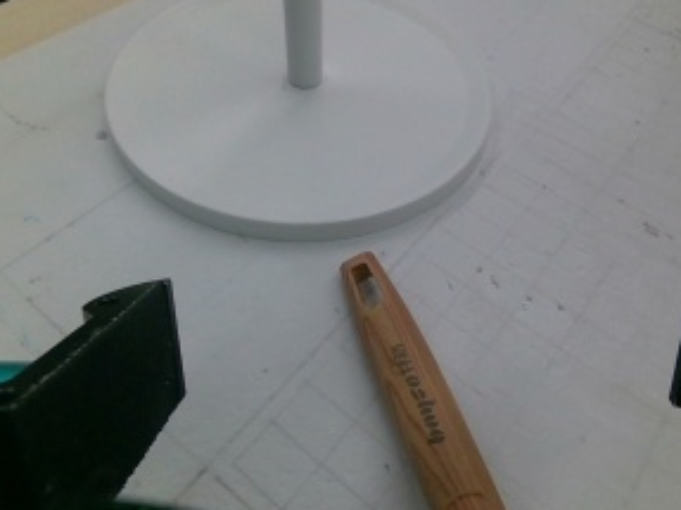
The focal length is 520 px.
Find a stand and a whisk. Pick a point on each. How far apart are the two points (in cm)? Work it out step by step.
Stand: at (300, 119), depth ≈ 26.6 cm
Whisk: at (421, 404), depth ≈ 17.6 cm
Gap in the image plane ≈ 13.5 cm
Depth gap = 26.6 - 17.6 = 9.0 cm
Total distance = √(gap in the image plane² + depth gap²) = √(13.5² + 9.0²) = 16.2 cm
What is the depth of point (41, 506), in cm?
5.9
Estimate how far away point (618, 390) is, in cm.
20.7
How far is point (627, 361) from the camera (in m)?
0.214
